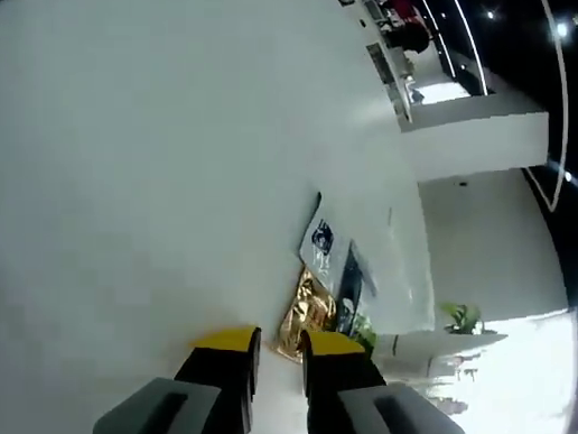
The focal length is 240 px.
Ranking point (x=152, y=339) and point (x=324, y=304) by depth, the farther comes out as point (x=324, y=304).
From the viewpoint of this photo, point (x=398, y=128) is 76.6cm away.
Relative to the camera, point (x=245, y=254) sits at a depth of 12.8cm.
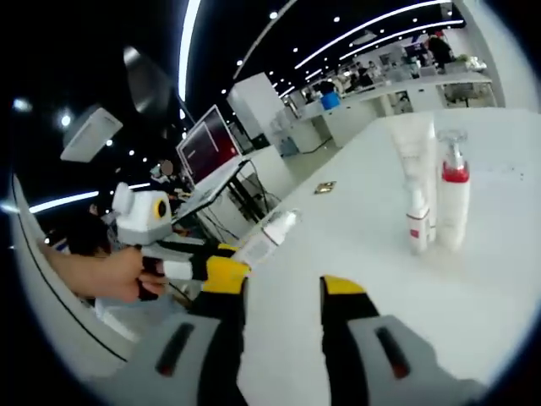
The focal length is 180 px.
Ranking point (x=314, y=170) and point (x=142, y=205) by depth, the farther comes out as point (x=314, y=170).
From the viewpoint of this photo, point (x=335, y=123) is 275.2cm away.
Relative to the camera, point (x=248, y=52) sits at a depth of 278.4cm.
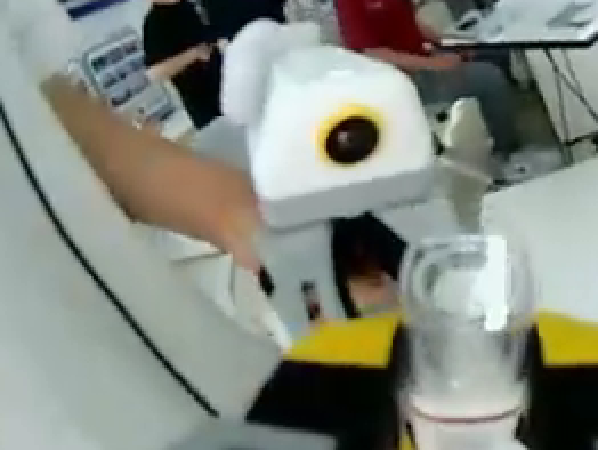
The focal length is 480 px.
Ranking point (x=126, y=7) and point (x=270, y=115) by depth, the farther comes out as point (x=126, y=7).
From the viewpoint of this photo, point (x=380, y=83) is 16.8cm away.
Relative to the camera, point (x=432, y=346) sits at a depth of 11.3cm.
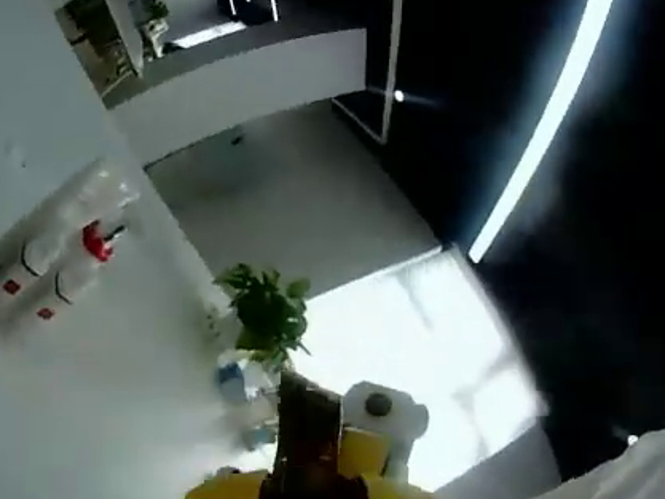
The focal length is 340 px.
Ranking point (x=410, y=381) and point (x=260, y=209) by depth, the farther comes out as point (x=260, y=209).
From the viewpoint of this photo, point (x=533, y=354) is 252.6cm away.
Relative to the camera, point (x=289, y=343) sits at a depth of 106.4cm.
